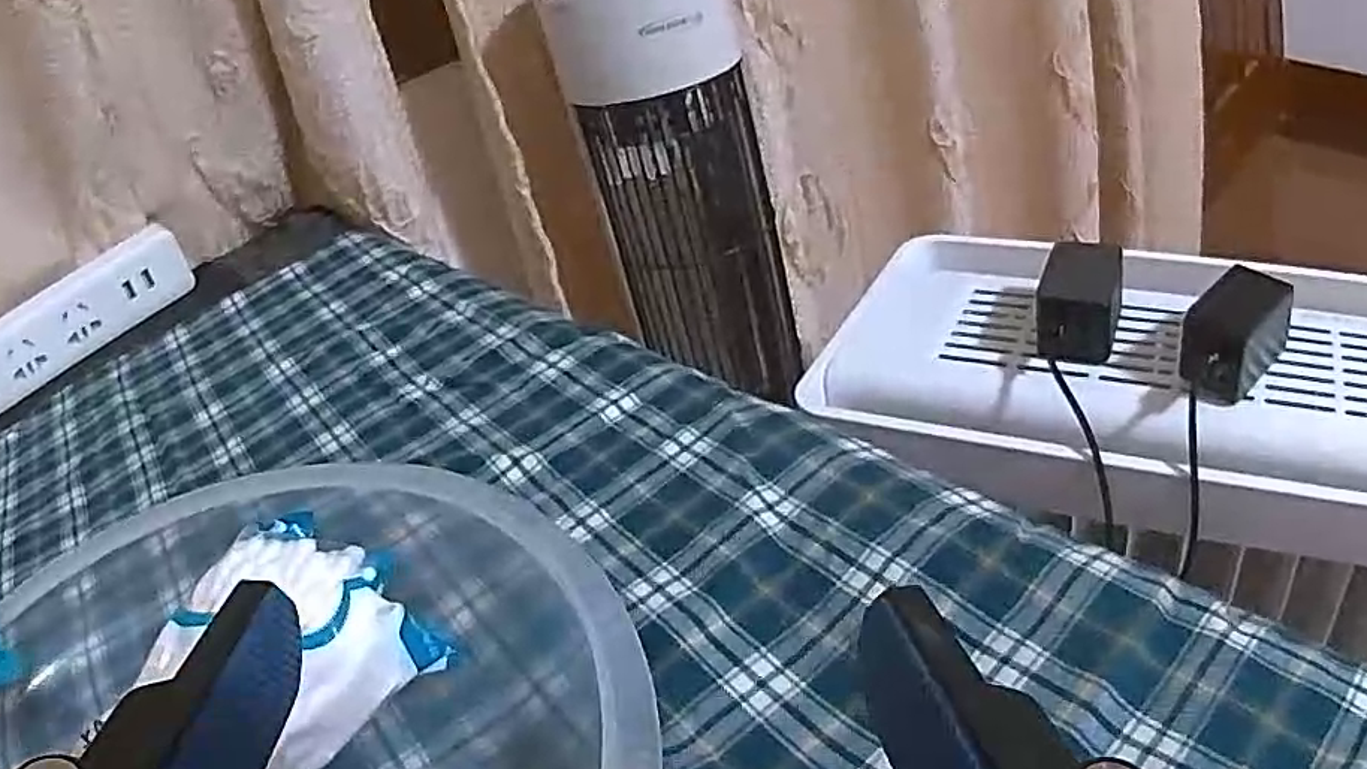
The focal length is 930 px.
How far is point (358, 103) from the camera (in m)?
0.523
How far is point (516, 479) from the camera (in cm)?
28.1
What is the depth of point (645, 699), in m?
0.159
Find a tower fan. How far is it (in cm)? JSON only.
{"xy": [634, 6], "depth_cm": 50.6}
